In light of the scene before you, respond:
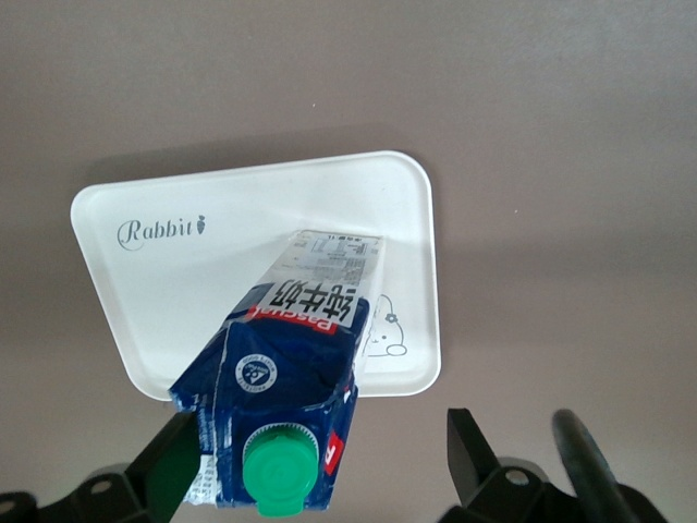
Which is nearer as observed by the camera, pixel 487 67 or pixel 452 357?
pixel 487 67

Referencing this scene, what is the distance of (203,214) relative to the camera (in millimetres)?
351

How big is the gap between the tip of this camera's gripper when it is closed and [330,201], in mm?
200

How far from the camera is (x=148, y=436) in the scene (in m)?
0.46

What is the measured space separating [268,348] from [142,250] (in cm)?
26.0

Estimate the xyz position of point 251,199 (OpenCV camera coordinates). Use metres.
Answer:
(-0.081, -0.051, 0.340)

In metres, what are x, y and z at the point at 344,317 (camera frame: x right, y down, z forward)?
(-0.003, 0.025, 0.193)

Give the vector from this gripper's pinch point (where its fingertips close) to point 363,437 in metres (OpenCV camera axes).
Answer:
(0.023, 0.116, 0.259)

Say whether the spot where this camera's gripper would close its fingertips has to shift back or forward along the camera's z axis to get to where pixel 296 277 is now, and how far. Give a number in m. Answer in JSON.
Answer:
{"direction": "forward", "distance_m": 0.073}

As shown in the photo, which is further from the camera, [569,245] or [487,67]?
[569,245]

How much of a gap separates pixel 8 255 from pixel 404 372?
0.38 meters

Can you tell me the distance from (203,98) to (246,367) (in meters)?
0.24

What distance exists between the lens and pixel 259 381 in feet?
0.50

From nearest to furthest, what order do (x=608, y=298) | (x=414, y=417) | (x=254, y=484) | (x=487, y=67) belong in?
(x=254, y=484) < (x=487, y=67) < (x=608, y=298) < (x=414, y=417)

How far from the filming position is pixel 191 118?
325 millimetres

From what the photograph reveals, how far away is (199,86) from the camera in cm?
31.6

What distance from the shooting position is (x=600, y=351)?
359 millimetres

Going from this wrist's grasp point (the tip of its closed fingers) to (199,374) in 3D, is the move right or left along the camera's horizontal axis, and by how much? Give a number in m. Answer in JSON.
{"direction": "left", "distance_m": 0.046}

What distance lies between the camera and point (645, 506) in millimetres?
93

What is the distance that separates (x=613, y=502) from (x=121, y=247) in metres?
0.39

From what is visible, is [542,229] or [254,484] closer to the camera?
[254,484]

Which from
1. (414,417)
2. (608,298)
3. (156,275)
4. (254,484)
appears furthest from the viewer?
(414,417)

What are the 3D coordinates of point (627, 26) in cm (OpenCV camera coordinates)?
(18.0, -15.4, 27.2)

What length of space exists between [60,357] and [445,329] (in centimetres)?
38.8

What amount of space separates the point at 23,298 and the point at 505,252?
17.71 inches

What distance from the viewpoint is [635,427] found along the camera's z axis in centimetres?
38.2

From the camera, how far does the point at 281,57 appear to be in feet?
0.99
